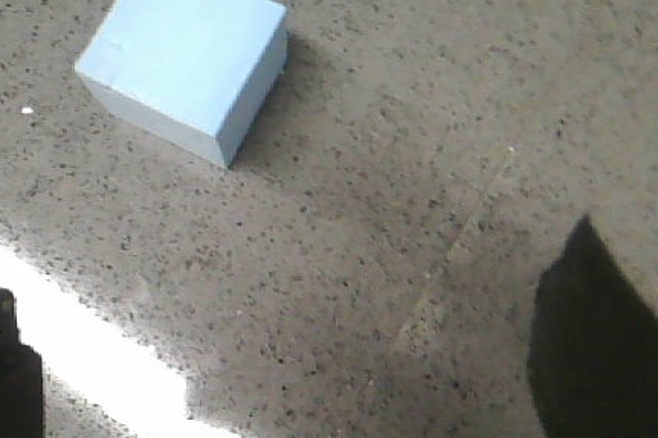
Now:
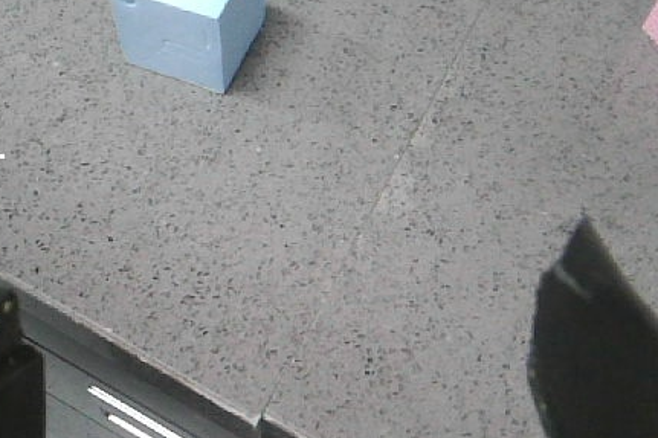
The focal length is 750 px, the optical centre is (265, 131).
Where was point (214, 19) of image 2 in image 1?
[210, 135]
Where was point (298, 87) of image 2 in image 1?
[319, 165]
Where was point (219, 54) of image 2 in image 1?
[218, 150]
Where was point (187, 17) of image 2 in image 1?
[177, 124]
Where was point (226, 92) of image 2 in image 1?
[231, 166]
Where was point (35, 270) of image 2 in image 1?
hidden
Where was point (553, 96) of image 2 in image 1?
[637, 204]
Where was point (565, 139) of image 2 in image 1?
[640, 269]
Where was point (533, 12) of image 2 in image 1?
[636, 68]
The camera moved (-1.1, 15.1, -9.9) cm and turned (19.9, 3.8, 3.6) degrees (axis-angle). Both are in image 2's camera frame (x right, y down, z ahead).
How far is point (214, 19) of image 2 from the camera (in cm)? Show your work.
In image 1: (210, 135)
Lens distortion: small
With the camera's turn undone = (210, 135) rotated by (-19.9, -3.8, -3.6) degrees = (163, 414)
Shift in y = 414 − 19 = 395 px
Pixels from centre = 414 − 131 = 283 px
Depth = (focal length × move down − pixels from centre × move ahead) ÷ shift = (750 × 15.1 − 283 × (-9.9)) ÷ 395 = (11325 − (-2801.7)) ÷ 395 = 14126.7 ÷ 395 = 35.8 cm
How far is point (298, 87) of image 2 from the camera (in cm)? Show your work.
In image 1: (319, 165)
Lens distortion: small
With the camera's turn undone = (319, 165) rotated by (-19.9, -3.8, -3.6) degrees = (282, 439)
Shift in y = 439 − 87 = 352 px
Pixels from centre = 439 − 131 = 308 px
Depth = (focal length × move down − pixels from centre × move ahead) ÷ shift = (750 × 15.1 − 308 × (-9.9)) ÷ 352 = (11325 − (-3049.2)) ÷ 352 = 14374.2 ÷ 352 = 40.8 cm
